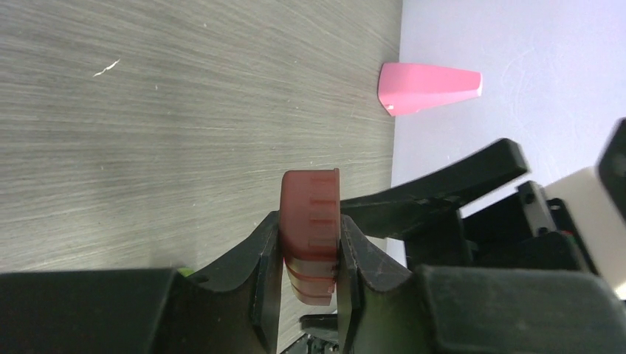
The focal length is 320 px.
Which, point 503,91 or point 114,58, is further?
point 503,91

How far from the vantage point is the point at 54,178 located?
0.231 meters

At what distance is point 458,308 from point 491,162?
6.55 inches

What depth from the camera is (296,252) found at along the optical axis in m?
0.114

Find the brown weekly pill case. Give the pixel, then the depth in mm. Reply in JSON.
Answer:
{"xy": [311, 202], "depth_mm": 120}

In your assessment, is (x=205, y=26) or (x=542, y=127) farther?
(x=542, y=127)

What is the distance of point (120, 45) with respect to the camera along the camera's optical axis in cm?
26.0

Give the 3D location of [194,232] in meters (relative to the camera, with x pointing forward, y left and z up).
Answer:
(0.337, 0.125, -0.058)

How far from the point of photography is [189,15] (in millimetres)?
309

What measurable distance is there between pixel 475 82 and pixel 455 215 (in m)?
0.535

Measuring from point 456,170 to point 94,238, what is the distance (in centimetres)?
27.6

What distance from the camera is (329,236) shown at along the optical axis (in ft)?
0.375

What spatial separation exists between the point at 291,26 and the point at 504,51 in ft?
1.724

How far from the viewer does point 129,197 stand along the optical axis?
277 mm

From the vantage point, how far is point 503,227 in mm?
185

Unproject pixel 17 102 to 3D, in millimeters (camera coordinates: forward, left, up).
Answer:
(211, 197, 50)

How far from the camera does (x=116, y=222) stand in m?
0.270

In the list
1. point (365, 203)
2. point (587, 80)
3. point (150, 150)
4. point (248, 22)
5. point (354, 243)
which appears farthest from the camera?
point (587, 80)
